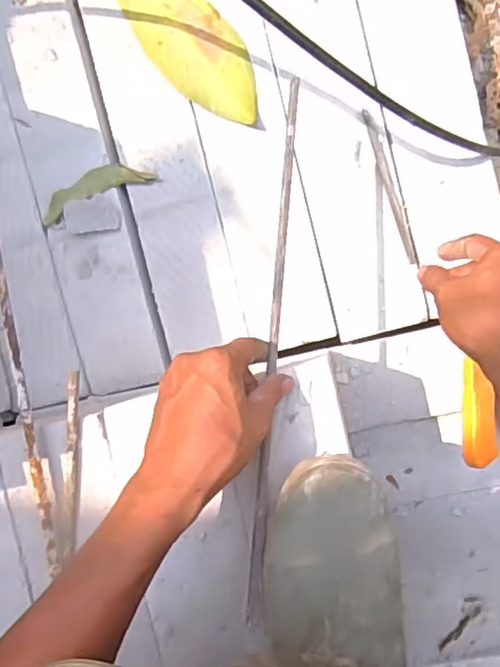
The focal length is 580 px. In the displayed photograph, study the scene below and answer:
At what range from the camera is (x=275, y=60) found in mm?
653

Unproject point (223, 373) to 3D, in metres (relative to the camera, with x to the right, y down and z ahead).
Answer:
(-0.017, 0.027, 0.386)

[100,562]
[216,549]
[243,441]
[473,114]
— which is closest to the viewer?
[100,562]

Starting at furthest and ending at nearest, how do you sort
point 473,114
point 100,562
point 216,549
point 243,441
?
1. point 473,114
2. point 216,549
3. point 243,441
4. point 100,562

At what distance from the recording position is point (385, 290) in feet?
2.089

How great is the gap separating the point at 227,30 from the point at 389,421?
0.467 m

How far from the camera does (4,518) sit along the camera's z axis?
0.494 m

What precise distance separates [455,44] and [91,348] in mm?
523

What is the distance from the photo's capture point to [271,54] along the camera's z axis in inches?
25.69

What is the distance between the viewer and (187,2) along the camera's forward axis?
0.654m

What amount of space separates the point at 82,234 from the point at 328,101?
12.19 inches

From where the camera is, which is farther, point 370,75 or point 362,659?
point 370,75

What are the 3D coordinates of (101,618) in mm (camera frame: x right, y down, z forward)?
(-83, 160, 320)

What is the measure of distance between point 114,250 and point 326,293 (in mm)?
249

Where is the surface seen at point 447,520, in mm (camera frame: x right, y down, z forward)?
(230, 218, 655)

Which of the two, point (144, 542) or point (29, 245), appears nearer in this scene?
point (144, 542)

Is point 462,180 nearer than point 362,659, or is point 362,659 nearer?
point 362,659

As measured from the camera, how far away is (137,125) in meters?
0.674

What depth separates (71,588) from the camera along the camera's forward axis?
326mm

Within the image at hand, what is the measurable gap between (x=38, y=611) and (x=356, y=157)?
1.719 feet

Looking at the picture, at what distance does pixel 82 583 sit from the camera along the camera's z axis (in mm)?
326

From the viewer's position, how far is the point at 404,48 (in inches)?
25.15

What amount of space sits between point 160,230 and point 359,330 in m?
0.254
